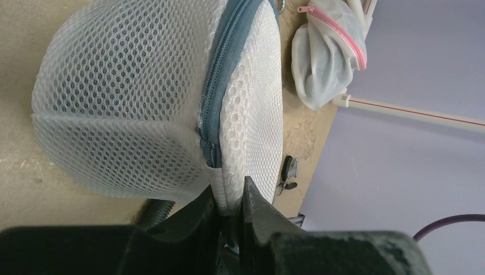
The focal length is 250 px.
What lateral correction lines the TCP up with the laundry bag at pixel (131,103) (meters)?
0.047 m to the left.
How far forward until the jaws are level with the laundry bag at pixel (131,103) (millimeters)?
Roughly 11 mm.
